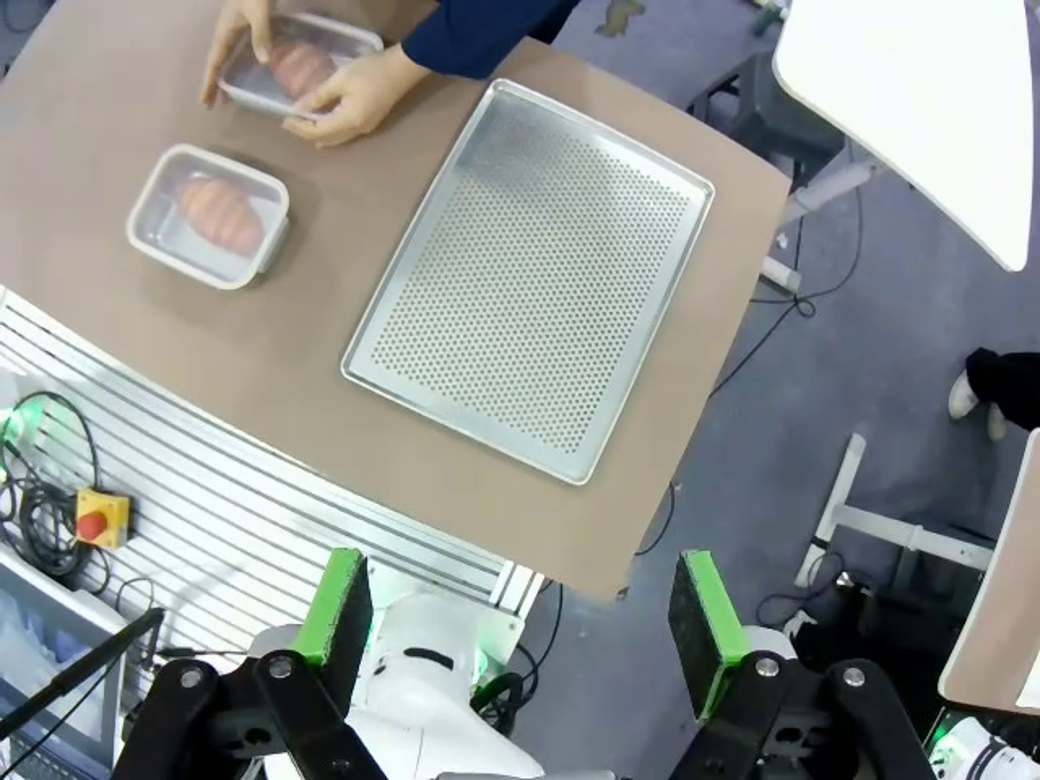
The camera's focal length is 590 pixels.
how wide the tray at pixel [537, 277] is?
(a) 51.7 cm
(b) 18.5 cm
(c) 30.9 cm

c

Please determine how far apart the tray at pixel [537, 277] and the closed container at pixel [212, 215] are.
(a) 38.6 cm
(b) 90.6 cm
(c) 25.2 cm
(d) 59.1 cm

a

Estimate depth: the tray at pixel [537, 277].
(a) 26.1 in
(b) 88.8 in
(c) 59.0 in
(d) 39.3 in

a

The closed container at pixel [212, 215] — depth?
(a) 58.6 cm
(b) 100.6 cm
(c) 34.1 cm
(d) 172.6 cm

a

